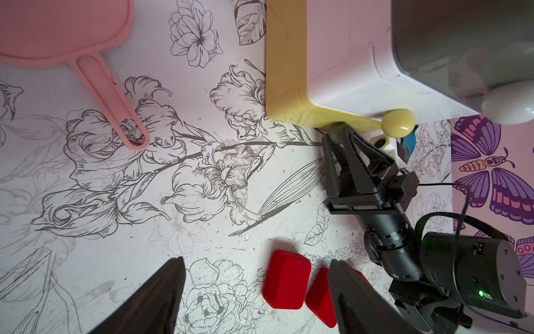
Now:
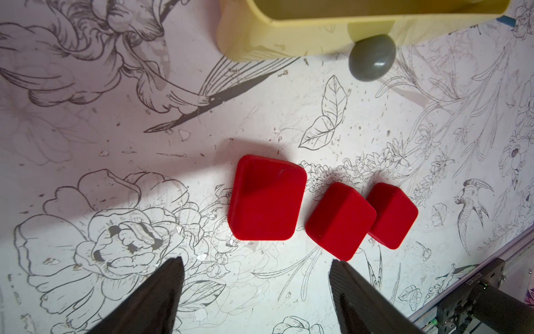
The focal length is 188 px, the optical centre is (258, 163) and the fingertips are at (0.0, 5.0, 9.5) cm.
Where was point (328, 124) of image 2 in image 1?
[319, 229]
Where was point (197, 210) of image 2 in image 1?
[246, 285]
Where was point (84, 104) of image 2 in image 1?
[205, 221]
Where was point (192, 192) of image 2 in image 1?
[245, 273]
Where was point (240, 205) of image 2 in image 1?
[272, 281]
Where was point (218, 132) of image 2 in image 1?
[263, 235]
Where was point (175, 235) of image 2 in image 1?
[231, 303]
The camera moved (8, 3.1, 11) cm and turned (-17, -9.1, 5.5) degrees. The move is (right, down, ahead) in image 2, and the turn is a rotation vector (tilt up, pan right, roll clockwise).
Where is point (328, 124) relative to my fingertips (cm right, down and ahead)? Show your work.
In image 1: (319, 229)
Lens distortion: small, but non-square pixels can throw off triangulation
Depth by eye: about 17.1 cm
Right of the camera: about 6.4 cm
Down from the camera: about -3.3 cm
From the fingertips = (right, down, depth) - fingertips = (6.4, -3.3, 17.1) - (0.0, 5.0, 9.5) = (6.4, -8.3, 7.6) cm
Between the fingers? no
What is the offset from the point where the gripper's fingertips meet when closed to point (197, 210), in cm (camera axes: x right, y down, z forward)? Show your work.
In image 1: (246, 285)
Lens distortion: small
With the camera's turn undone = (246, 285) rotated by (17, 9.1, -5.5) degrees = (284, 216)
Parallax in x = 284 - 197 = 87 px
Pixels from centre = 284 - 258 = 26 px
Depth = (focal length * move right - pixels from centre * move ahead) / parallax = (188 * 8 - 26 * 11) / 87 = (1504 - 286) / 87 = 1218 / 87 = 14.0 cm
Right of the camera: about -4.5 cm
Down from the camera: about 3.2 cm
From the fingertips = (right, down, depth) - fingertips = (-4.5, 3.2, 14.0) - (0.0, 5.0, 9.5) = (-4.5, -1.8, 4.5) cm
Between the fingers? no
